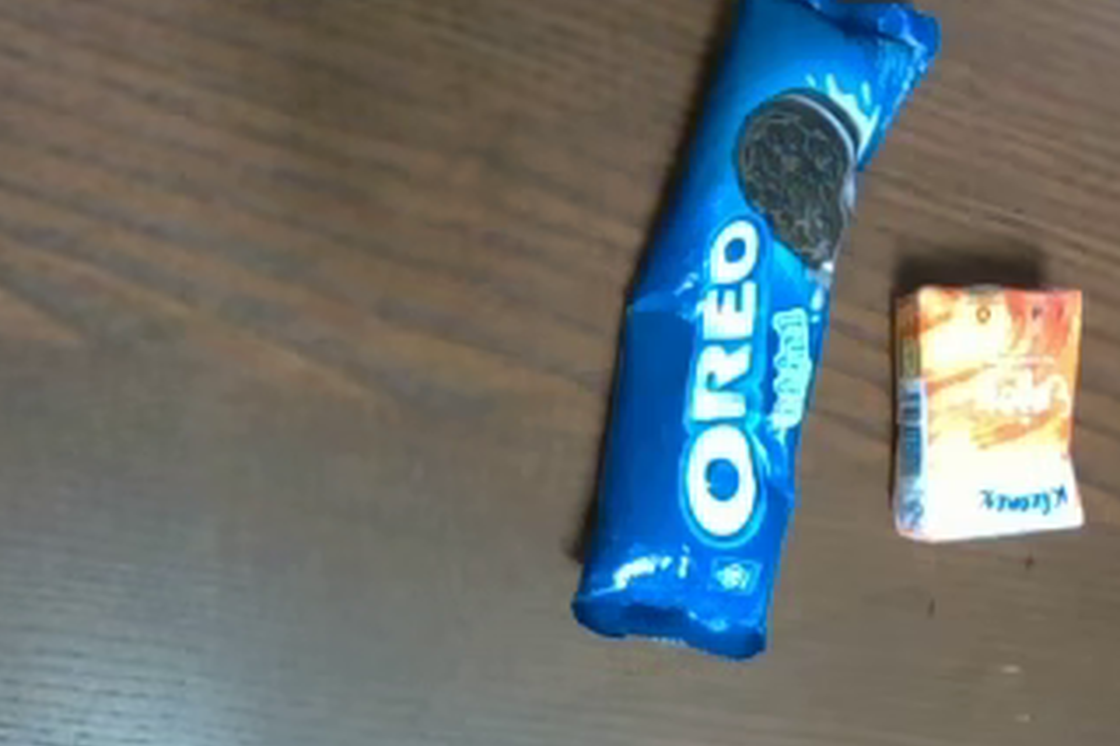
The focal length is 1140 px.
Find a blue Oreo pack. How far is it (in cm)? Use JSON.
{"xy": [824, 64], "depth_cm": 30.8}
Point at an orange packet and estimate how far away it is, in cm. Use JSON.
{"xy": [988, 341], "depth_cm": 33.0}
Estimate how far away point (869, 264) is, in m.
0.349
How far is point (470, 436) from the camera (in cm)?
32.0
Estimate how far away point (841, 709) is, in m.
0.360
